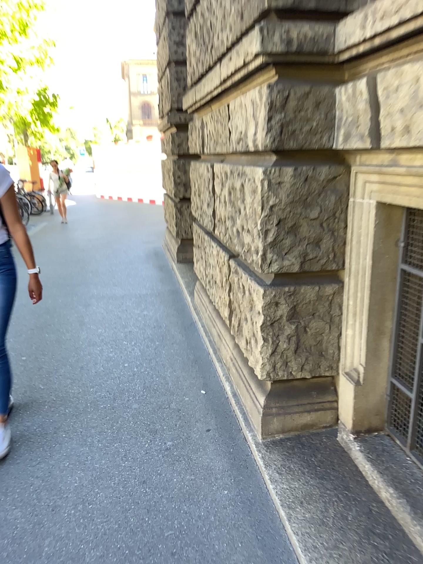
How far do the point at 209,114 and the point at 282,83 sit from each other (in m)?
1.16

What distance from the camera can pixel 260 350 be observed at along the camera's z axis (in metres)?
2.15

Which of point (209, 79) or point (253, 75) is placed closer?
point (253, 75)

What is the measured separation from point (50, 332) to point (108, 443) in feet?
5.88

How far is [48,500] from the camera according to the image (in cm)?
198

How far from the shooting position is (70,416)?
2.60 m

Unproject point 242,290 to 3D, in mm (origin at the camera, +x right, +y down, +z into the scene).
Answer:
(151, 53, 2373)

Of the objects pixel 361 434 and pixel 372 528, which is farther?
pixel 361 434

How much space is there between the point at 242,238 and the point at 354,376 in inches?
32.3

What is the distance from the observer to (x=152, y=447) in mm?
2293

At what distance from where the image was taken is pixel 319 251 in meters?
2.03

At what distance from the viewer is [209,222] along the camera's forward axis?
122 inches

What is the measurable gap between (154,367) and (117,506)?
4.22 ft

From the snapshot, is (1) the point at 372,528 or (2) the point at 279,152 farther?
(2) the point at 279,152

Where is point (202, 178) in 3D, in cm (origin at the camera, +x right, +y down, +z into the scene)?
(-7, -72, 331)

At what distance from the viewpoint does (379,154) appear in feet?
5.50

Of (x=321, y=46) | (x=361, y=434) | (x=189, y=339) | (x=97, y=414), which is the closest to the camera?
(x=321, y=46)

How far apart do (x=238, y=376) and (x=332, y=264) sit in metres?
0.89

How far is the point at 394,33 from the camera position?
1422 millimetres

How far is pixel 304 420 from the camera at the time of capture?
7.31 ft

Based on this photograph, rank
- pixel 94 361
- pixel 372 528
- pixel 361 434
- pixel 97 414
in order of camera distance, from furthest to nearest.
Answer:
pixel 94 361 → pixel 97 414 → pixel 361 434 → pixel 372 528

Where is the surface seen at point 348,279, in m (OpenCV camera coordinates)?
(0.57, 0.00, 1.97)

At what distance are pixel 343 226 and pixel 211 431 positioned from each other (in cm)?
120
